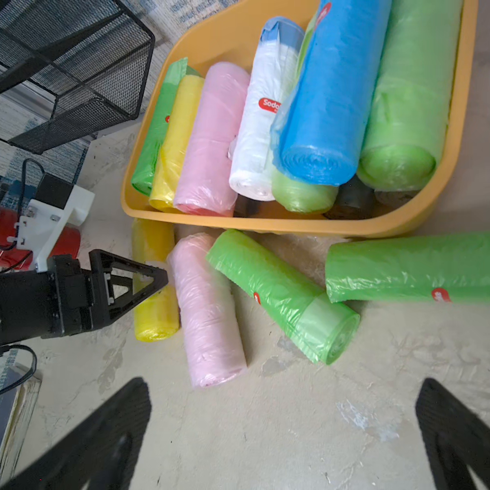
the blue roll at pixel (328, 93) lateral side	Right
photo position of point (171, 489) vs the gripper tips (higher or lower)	Lower
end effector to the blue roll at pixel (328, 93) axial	10.2 centimetres
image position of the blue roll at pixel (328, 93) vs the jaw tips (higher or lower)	Higher
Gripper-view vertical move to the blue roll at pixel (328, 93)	Up
